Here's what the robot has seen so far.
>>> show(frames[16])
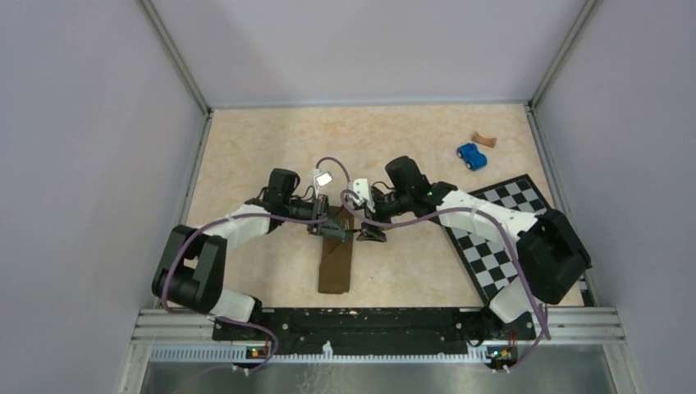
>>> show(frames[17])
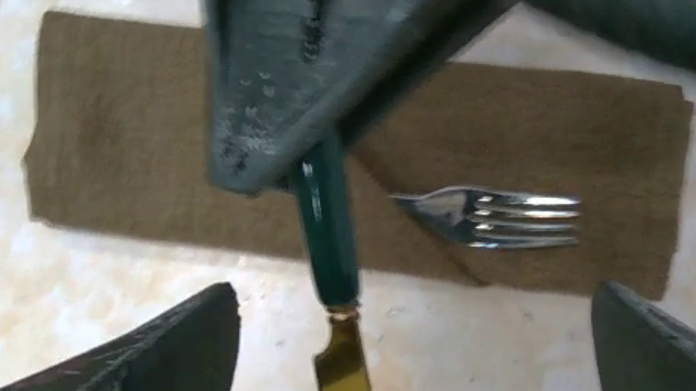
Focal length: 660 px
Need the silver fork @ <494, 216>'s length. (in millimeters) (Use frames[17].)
My estimate is 67 millimetres.
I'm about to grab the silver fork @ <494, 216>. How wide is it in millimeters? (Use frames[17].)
The silver fork @ <494, 216>: about 23 millimetres.
